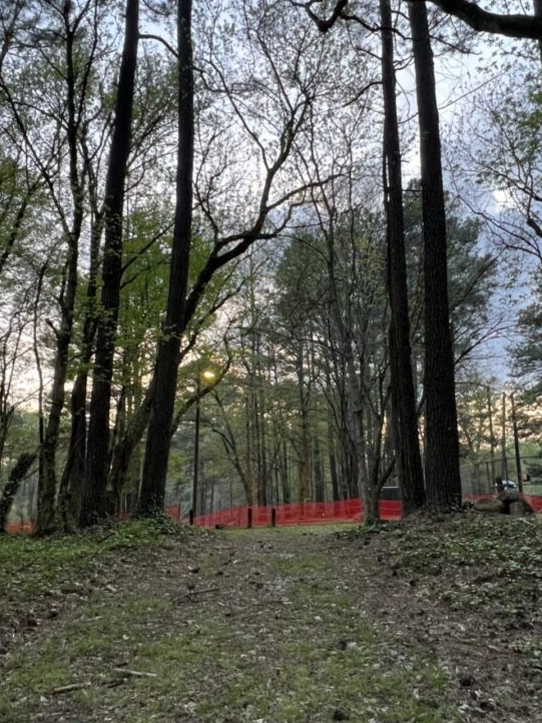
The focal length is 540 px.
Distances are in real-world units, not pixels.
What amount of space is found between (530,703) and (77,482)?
383 inches

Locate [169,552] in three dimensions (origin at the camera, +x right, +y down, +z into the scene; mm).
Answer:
(-1472, 2781, 7819)

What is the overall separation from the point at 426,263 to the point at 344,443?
973 centimetres

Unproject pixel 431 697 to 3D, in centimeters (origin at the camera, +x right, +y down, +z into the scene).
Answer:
(92, 193, 308)

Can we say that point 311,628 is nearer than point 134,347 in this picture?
Yes

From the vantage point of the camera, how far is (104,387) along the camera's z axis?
32.4 ft

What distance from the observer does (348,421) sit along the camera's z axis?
1845cm

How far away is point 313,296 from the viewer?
17914mm

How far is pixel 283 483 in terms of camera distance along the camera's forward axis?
34.1 m

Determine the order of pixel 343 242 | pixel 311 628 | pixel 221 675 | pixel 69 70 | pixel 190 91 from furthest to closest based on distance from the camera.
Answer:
1. pixel 343 242
2. pixel 190 91
3. pixel 69 70
4. pixel 311 628
5. pixel 221 675

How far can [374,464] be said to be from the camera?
12857 mm

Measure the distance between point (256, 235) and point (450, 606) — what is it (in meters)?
8.59

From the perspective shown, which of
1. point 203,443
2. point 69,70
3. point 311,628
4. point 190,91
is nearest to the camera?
point 311,628

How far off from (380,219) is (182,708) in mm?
12572

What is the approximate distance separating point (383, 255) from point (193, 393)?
8.38 metres

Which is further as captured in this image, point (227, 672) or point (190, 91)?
point (190, 91)

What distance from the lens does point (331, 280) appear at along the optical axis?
12497mm

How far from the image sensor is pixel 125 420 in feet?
55.6

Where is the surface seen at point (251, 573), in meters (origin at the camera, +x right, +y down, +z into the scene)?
(-0.24, 2.67, 6.76)

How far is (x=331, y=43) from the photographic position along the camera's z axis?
11.6 meters

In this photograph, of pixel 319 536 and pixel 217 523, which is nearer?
pixel 319 536

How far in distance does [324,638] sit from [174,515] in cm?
1919

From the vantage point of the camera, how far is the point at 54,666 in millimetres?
3780
